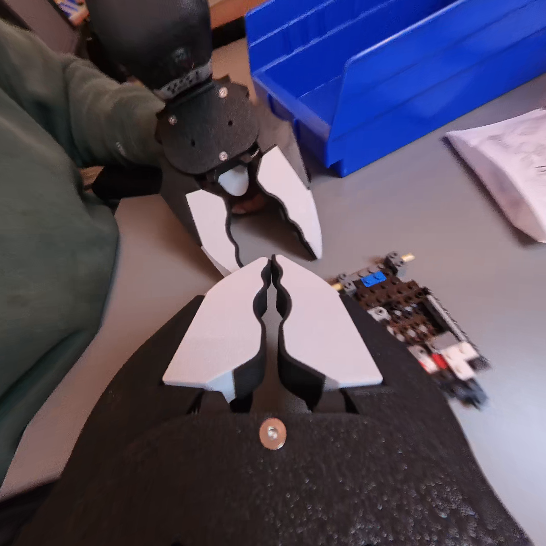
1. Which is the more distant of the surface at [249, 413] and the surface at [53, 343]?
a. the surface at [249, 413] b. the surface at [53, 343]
b.
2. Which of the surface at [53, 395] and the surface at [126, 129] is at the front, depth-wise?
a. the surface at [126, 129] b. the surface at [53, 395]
b.
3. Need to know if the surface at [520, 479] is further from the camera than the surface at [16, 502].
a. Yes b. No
b.
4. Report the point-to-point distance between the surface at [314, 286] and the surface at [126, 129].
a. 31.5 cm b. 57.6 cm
a.
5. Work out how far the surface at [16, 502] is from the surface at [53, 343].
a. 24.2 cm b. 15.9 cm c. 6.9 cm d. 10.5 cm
d.
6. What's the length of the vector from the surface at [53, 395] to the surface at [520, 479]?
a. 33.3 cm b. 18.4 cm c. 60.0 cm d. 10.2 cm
a.
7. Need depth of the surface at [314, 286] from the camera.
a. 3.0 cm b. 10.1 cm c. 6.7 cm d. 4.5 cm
b.
